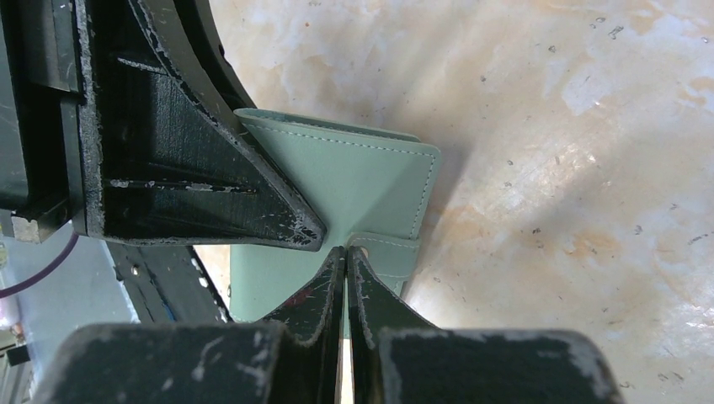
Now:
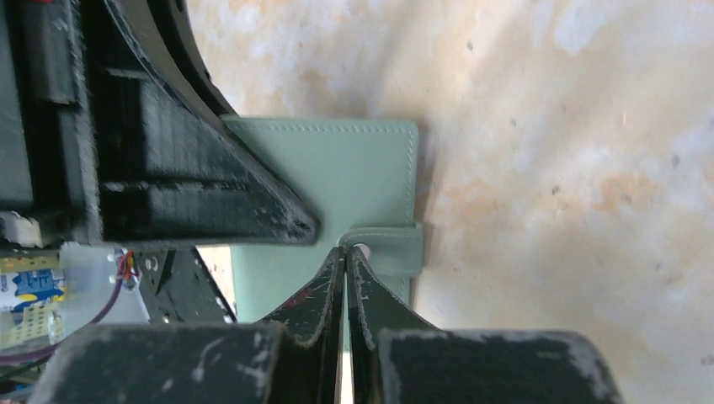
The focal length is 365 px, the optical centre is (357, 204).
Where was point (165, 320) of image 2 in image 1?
[136, 270]
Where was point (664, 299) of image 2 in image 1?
[604, 335]
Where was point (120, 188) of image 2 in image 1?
[124, 184]
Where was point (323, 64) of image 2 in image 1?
[330, 53]
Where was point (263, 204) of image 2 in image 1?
[271, 209]
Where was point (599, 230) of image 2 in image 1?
[565, 271]
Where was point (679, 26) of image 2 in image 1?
[668, 115]
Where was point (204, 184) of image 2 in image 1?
[213, 185]
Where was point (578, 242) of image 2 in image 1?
[545, 278]
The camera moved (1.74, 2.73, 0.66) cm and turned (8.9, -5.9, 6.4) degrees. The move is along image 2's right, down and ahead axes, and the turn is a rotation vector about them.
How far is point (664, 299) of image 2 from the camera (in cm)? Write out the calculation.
In image 1: (604, 335)
Lens distortion: small
Corrected for the turn = (604, 335) rotated by (-8.9, 5.9, -6.4) degrees = (703, 382)
Parallax in y = 382 - 299 = 83 px
Pixels from centre = 382 - 204 = 178 px
Depth = (focal length * move down - pixels from centre * move ahead) / parallax = (365 * 2.73 - 178 * 0.66) / 83 = (996.45 - 117.48) / 83 = 878.97 / 83 = 10.6 cm
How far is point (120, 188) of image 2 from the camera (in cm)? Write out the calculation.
In image 1: (124, 184)
Lens distortion: small
Corrected for the turn = (124, 184) rotated by (-8.9, 5.9, -6.4) degrees = (174, 263)
Parallax in y = 263 - 188 = 75 px
Pixels from centre = 263 - 204 = 59 px
Depth = (focal length * move down - pixels from centre * move ahead) / parallax = (365 * 2.73 - 59 * 0.66) / 75 = (996.45 - 38.94) / 75 = 957.51 / 75 = 12.8 cm
